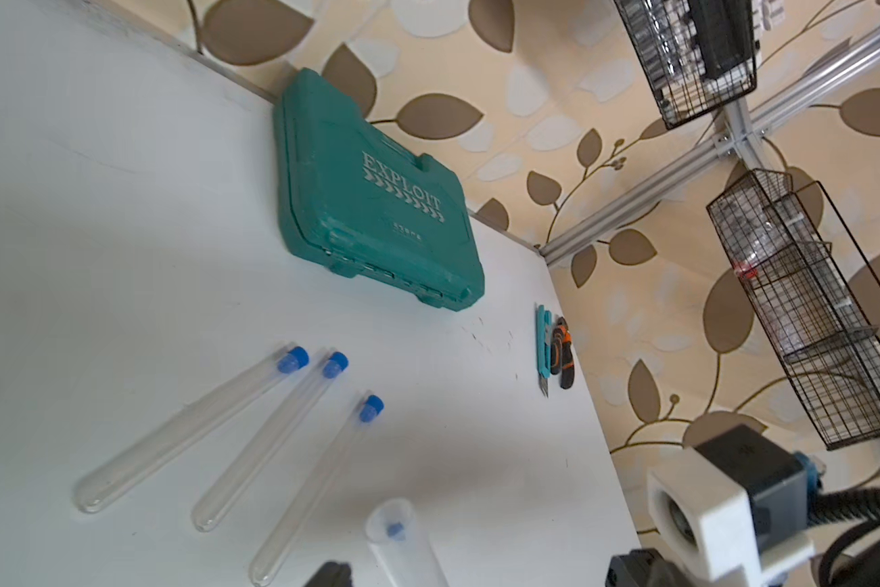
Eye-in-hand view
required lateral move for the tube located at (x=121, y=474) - Left.
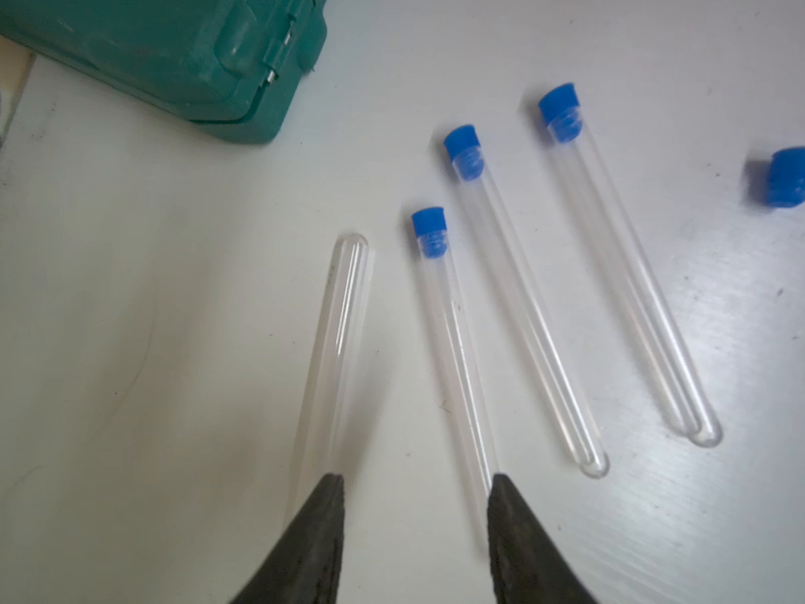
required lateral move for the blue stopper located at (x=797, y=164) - Right.
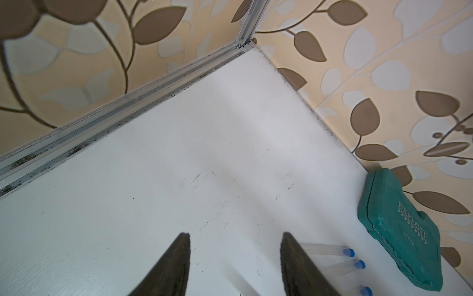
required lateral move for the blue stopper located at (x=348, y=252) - Right.
